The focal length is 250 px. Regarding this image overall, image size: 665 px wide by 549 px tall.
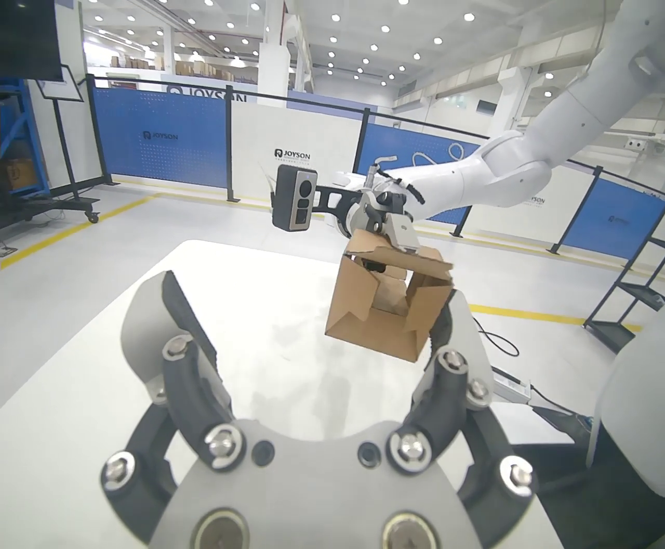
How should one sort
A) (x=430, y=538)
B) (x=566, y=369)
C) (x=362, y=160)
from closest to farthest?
(x=430, y=538) < (x=566, y=369) < (x=362, y=160)

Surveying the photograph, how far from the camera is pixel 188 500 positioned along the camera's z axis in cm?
4.9

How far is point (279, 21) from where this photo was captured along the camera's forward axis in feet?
10.99

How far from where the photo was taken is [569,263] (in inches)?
114.70

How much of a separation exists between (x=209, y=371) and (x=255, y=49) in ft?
19.79

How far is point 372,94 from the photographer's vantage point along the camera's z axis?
5482 mm

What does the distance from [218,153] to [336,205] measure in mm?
3018

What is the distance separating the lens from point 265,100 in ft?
9.33

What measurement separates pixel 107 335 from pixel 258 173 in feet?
9.58

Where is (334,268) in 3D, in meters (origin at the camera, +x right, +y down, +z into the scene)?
(0.042, -0.027, 0.638)

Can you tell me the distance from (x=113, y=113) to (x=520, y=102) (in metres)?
5.98

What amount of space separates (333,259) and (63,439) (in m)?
1.95

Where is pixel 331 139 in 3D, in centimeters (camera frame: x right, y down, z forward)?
(14.9, -154.1, 271.5)

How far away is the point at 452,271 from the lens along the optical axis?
2.25 meters

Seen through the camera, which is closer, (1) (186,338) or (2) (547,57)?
(1) (186,338)

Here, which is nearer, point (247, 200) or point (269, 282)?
point (269, 282)

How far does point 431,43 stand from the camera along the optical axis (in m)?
4.37

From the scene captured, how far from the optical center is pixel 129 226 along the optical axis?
203.3cm

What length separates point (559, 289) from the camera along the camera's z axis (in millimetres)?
2225

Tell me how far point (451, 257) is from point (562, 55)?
3.77 metres

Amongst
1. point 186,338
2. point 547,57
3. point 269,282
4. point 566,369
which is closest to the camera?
point 186,338

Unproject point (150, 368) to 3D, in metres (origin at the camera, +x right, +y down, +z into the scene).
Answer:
(-0.054, 0.029, 0.079)

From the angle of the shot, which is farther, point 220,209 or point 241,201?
point 241,201
